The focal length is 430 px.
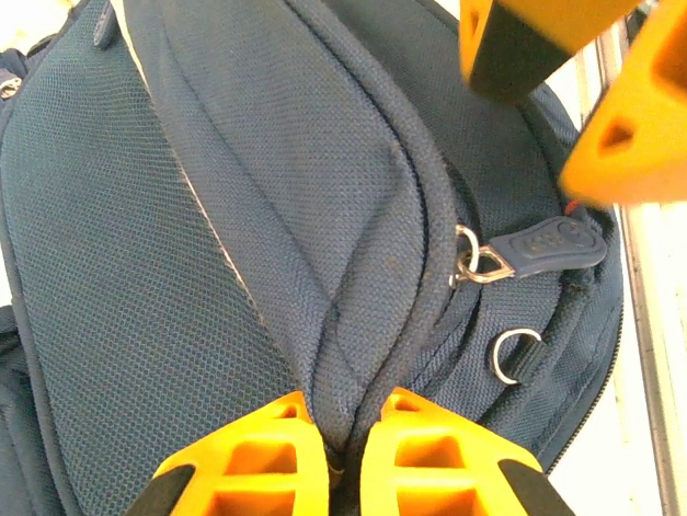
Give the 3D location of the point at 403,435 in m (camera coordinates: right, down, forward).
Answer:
(0.010, 0.029, 0.071)

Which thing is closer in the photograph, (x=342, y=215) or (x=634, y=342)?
(x=342, y=215)

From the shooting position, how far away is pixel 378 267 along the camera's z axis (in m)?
0.083

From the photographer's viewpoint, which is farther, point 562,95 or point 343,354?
point 562,95

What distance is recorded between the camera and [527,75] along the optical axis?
3.53 inches

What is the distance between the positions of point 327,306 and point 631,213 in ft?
0.885

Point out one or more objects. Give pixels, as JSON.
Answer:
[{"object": "small metal ring", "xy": [515, 353]}]

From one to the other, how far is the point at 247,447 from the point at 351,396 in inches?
0.78

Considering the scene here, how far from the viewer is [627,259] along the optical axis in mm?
268

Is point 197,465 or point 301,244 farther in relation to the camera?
point 301,244

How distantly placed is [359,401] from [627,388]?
0.219 meters

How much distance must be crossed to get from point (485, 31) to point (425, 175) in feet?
0.095

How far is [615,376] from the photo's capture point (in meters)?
0.235

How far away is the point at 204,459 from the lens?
6.4cm

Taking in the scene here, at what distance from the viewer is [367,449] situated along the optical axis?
67 millimetres

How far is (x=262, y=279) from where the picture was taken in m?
0.097

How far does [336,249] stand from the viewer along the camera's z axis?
0.088m

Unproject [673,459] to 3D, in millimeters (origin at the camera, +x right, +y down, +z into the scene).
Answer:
(165, 101, 216)
